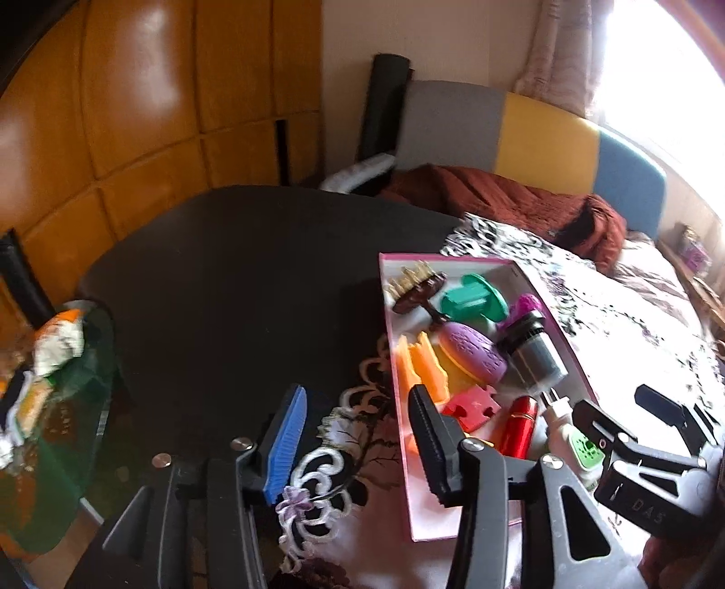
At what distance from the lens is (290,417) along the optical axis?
0.304 ft

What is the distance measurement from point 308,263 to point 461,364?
0.241 meters

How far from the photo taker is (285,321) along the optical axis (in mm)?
291

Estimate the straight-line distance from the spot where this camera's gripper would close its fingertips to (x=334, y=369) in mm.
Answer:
119

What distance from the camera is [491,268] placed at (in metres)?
0.336

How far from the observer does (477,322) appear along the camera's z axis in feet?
0.937

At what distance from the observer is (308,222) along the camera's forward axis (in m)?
0.467

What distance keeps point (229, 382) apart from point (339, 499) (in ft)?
0.467

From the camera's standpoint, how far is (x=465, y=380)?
233 millimetres

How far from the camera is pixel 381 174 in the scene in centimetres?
91.5

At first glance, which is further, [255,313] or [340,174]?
[340,174]

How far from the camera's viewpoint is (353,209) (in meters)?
0.509

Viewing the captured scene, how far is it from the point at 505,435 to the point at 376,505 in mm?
109

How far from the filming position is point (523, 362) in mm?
210

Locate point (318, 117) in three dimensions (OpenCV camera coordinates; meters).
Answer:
(-0.193, -1.014, 1.143)

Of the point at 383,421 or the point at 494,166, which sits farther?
the point at 494,166

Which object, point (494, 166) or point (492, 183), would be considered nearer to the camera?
point (492, 183)

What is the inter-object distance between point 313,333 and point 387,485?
0.534ft

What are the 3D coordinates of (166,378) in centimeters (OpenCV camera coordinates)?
(-19.5, 6.3, 23.2)

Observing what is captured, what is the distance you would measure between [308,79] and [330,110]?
22.2 cm

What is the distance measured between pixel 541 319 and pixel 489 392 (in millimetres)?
84

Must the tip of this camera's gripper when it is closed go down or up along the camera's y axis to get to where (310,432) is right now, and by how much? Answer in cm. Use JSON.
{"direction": "down", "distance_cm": 5.6}

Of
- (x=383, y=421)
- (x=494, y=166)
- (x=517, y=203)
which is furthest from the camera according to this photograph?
(x=494, y=166)

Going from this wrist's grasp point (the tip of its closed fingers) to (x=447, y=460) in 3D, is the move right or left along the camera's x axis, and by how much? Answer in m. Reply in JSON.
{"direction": "right", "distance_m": 0.026}

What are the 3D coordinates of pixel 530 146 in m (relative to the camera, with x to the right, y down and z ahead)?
(0.599, -0.586, 0.688)

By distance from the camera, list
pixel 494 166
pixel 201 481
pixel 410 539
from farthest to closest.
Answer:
pixel 494 166 → pixel 410 539 → pixel 201 481

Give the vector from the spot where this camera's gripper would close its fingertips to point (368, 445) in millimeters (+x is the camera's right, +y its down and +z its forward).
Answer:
(9, 63, 65)
